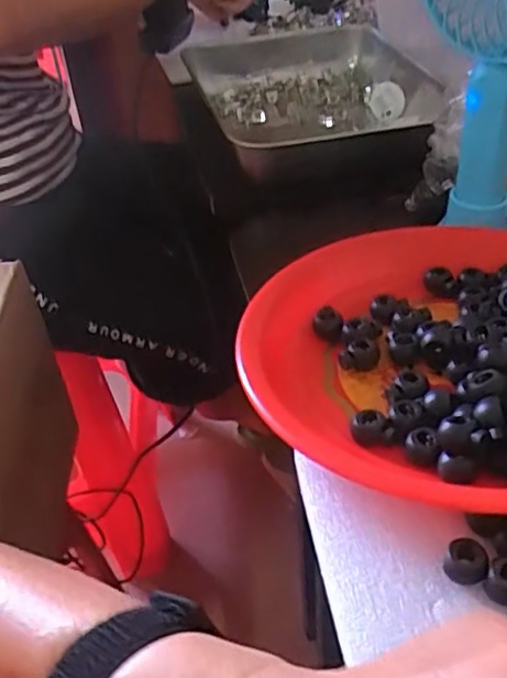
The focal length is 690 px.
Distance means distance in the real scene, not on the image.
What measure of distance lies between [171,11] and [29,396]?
0.401 meters

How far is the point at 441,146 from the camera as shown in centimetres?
49.0

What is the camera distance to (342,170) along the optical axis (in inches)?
21.07

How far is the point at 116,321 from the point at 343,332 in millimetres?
442

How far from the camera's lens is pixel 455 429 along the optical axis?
0.968 feet

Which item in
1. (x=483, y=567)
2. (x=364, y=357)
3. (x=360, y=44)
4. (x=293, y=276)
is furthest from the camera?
(x=360, y=44)

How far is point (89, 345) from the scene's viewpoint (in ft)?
2.686

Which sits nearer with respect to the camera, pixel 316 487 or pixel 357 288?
pixel 316 487

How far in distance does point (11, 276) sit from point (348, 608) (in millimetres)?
461

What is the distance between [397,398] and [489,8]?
0.771 feet

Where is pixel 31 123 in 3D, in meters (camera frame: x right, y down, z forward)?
(-0.245, -0.238, 0.793)

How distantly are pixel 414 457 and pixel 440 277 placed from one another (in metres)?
0.152

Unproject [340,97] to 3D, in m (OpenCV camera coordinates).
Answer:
(0.088, -0.240, 0.693)

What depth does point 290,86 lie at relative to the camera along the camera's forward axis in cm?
70.0

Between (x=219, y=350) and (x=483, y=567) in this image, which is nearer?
(x=483, y=567)

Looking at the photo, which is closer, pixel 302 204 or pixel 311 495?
pixel 311 495

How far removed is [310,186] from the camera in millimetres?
543

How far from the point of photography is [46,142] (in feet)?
2.695

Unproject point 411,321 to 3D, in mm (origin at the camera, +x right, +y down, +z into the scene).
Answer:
(89, -9, 383)

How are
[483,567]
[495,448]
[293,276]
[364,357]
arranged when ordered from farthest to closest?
[293,276] > [364,357] > [495,448] > [483,567]

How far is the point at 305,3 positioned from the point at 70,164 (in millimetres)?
346

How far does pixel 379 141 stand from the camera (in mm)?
520

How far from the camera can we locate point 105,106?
4.108 ft
